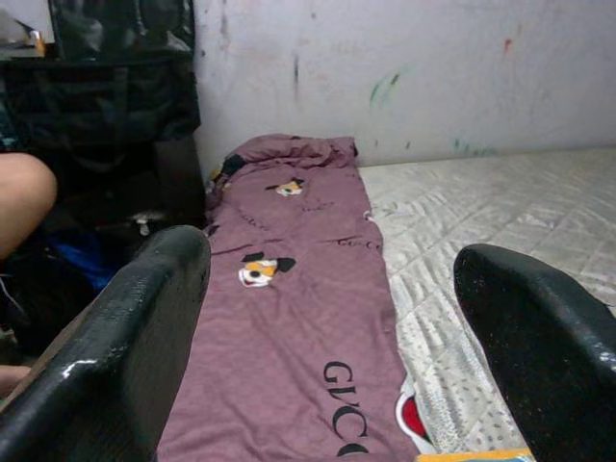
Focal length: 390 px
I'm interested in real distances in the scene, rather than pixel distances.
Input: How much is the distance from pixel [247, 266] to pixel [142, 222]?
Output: roughly 49.3 cm
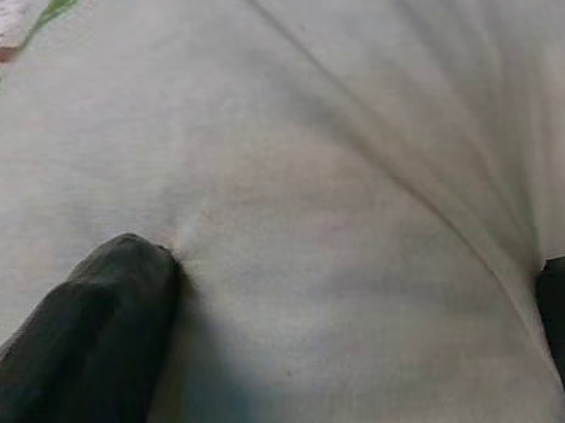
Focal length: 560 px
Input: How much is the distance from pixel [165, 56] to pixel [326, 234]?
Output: roughly 5.2 cm
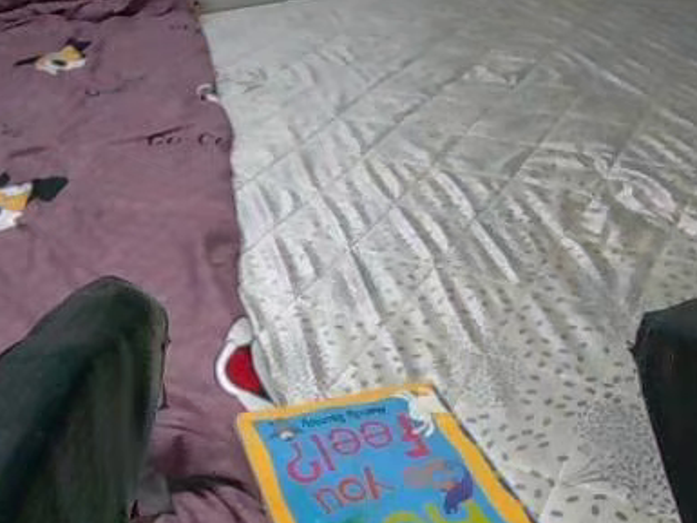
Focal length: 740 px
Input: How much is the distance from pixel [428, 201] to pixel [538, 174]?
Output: roughly 14.0 cm
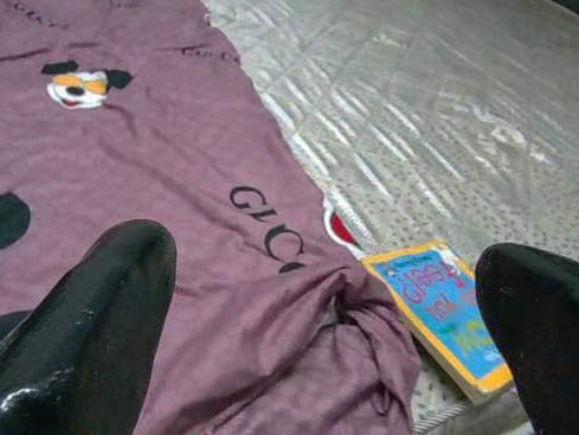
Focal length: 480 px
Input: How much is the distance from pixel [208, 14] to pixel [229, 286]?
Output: roughly 72.2 cm
